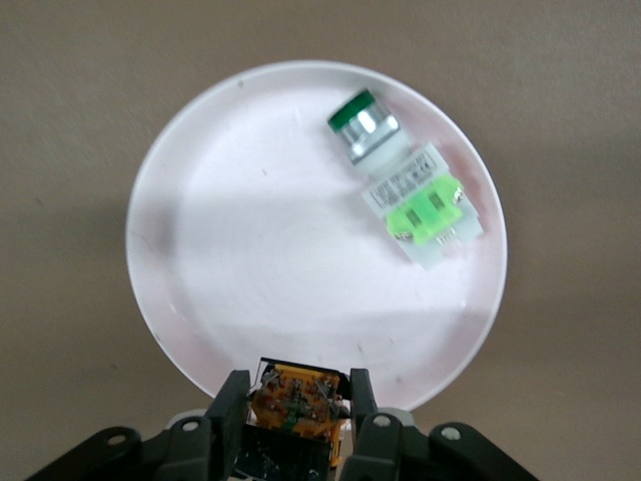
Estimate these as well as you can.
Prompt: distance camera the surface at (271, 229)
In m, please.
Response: 0.203 m, roughly.

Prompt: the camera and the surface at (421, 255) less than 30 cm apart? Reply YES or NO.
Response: YES

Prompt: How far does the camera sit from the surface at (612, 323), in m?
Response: Maybe 0.202 m.

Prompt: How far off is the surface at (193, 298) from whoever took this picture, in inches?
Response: 8.4 in from the camera.

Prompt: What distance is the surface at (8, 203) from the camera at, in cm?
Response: The camera is 21.5 cm from the surface at (8, 203).

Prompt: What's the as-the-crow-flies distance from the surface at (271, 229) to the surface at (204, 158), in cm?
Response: It comes to 4.9 cm.

